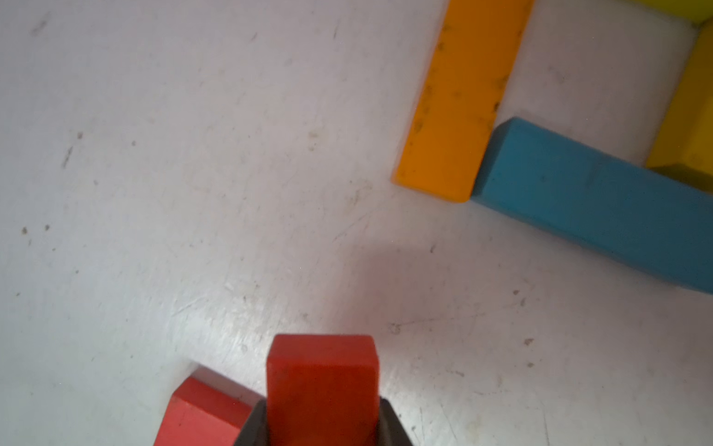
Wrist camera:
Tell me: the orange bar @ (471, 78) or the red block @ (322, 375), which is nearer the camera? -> Looks like the red block.
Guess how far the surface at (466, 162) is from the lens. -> The surface at (466, 162) sits about 119 millimeters away.
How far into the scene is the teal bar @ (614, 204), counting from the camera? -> Around 120 millimeters.
